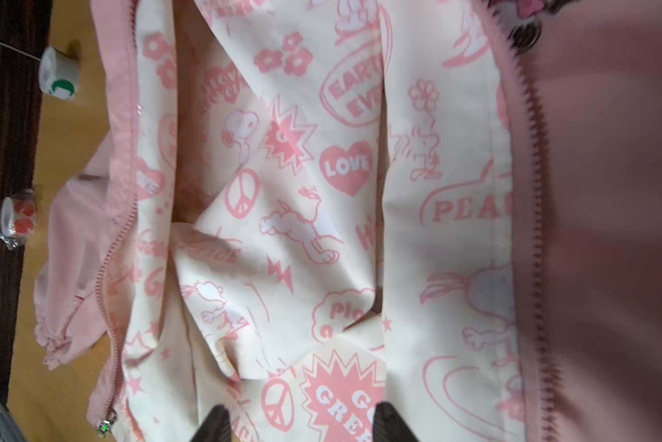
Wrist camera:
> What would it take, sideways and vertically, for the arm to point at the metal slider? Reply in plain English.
8 inches left and 9 inches down, roughly.
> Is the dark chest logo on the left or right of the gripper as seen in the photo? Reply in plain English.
Hmm, right.
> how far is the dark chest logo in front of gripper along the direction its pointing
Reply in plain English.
Still 4 inches.
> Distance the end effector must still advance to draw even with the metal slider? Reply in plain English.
That'd be 6 inches.
